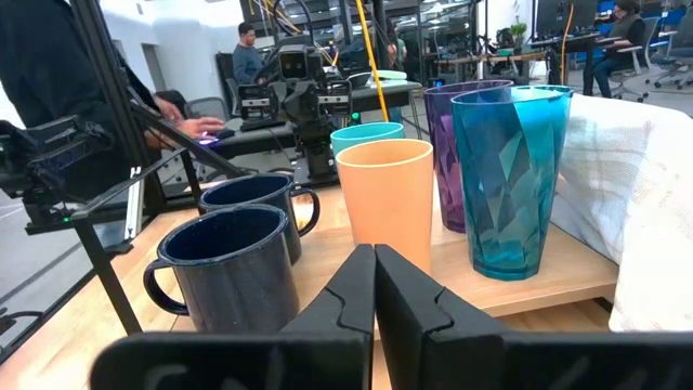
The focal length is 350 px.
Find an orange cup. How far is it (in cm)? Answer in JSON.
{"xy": [386, 167], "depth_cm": 24.1}
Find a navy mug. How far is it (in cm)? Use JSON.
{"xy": [208, 263], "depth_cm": 23.8}
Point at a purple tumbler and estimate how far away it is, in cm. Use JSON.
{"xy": [439, 95], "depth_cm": 36.2}
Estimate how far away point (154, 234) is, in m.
0.653
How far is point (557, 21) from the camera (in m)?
4.279
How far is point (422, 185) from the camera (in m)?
0.258
